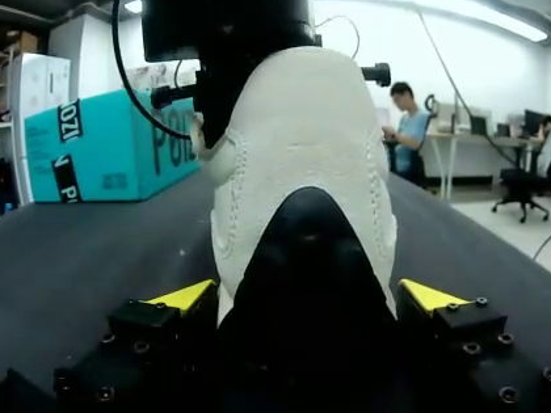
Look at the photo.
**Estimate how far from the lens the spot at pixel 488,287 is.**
0.129m

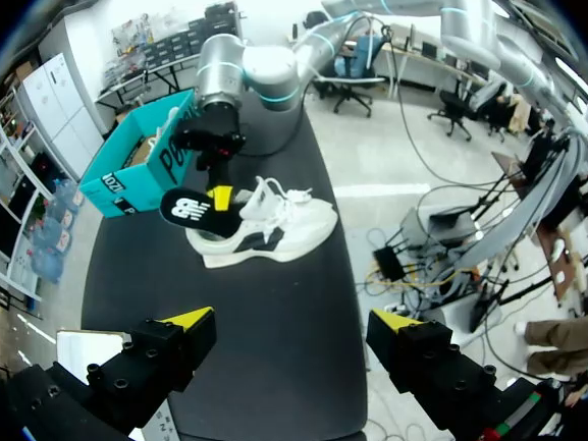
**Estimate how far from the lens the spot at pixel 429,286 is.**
0.917m

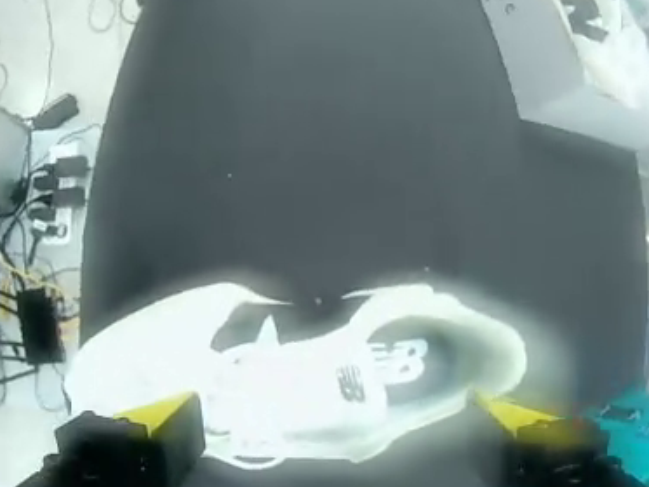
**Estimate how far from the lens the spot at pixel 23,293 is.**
0.717m

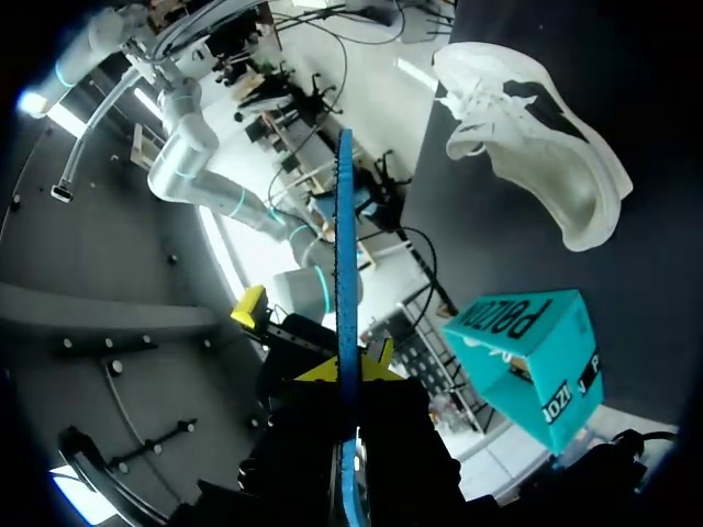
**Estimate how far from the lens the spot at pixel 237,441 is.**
1.999m

